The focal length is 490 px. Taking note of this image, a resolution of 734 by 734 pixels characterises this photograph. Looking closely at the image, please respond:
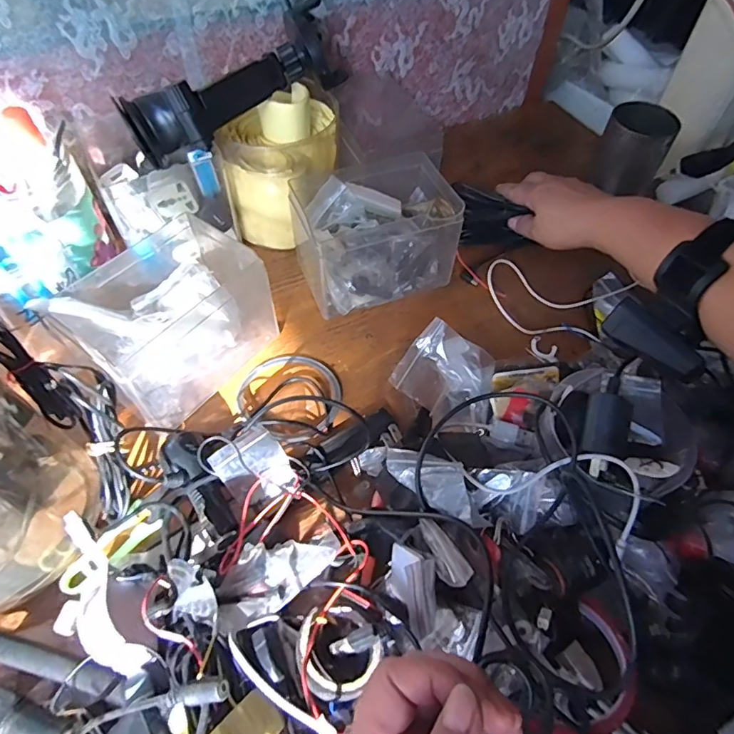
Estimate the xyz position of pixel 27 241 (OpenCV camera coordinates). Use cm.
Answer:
(-27.7, -10.2, 40.0)

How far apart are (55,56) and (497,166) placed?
1.530 feet

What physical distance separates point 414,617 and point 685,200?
1.810ft

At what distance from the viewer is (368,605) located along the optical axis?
0.970ft

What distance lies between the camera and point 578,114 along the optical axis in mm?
731

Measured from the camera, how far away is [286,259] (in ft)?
1.673

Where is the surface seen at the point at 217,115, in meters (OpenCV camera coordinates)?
(-0.123, -0.208, 0.398)

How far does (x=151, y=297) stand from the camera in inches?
15.27

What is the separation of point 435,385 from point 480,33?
460mm

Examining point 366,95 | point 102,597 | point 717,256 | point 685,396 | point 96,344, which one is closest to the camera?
point 102,597

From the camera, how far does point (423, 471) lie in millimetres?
309

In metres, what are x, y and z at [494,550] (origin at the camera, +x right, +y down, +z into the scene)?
(0.079, 0.113, 0.302)

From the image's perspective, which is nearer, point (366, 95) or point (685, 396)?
point (685, 396)

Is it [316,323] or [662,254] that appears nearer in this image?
[662,254]

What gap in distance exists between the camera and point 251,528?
32.4cm

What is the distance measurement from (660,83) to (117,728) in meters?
0.778

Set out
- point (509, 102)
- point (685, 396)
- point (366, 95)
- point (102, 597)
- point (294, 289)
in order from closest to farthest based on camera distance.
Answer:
point (102, 597)
point (685, 396)
point (294, 289)
point (366, 95)
point (509, 102)

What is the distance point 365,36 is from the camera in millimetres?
516

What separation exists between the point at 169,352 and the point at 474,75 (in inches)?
20.48

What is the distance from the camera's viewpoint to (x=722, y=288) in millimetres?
301

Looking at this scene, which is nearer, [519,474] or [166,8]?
[519,474]

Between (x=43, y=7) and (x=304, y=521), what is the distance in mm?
451

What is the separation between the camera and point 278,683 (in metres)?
0.269
